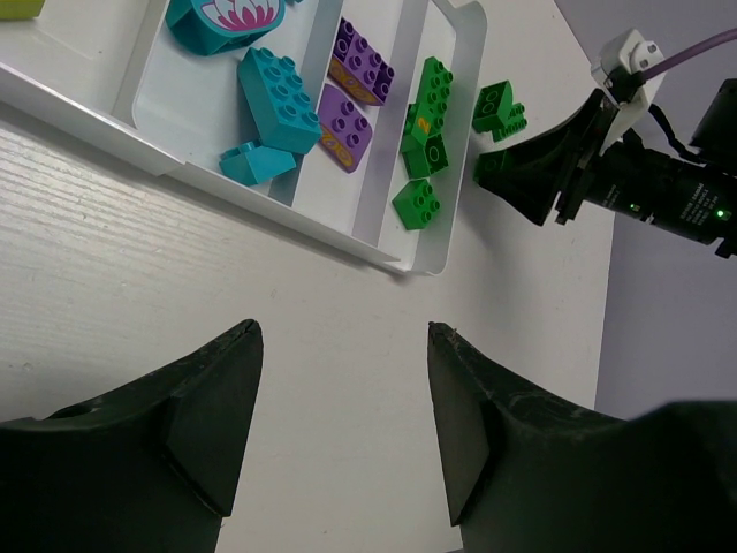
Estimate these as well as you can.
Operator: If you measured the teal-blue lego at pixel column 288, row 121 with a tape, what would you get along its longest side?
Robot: 66 millimetres
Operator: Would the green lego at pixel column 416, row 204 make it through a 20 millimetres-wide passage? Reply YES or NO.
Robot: NO
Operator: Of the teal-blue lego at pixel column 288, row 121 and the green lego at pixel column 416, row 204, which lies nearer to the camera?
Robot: the teal-blue lego
